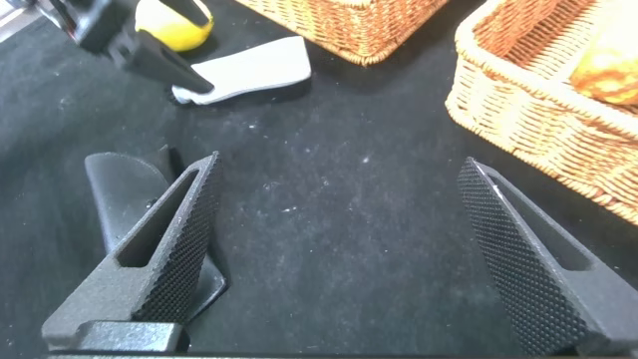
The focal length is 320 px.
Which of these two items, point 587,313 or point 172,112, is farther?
point 172,112

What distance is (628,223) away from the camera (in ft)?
0.648

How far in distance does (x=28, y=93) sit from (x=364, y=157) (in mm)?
486

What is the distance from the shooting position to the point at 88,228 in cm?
29.9

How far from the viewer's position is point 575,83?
219 mm

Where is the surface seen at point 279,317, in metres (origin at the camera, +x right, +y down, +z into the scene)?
(-0.025, 0.091, 0.219)

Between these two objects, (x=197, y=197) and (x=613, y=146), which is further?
(x=613, y=146)

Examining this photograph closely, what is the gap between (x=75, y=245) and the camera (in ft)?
0.960

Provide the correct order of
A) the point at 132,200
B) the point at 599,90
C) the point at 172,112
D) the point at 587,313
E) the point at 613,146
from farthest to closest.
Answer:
the point at 172,112 → the point at 132,200 → the point at 599,90 → the point at 613,146 → the point at 587,313

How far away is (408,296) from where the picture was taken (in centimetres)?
20.6

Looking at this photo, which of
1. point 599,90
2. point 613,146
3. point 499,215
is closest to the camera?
point 499,215

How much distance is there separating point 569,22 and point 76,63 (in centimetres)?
58.8

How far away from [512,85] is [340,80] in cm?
15.9

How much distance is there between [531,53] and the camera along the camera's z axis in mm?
271

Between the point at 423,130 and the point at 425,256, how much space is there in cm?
10.6

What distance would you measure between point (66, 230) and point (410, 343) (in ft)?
1.043

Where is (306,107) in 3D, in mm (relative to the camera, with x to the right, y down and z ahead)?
(-10, -72, 309)

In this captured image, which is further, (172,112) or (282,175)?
(172,112)

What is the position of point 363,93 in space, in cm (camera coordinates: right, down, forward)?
(4.3, -8.3, 30.0)

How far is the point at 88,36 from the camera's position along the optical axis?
8.15 inches

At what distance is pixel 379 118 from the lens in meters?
0.282

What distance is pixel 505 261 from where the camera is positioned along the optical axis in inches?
3.77

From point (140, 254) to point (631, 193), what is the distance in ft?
0.824
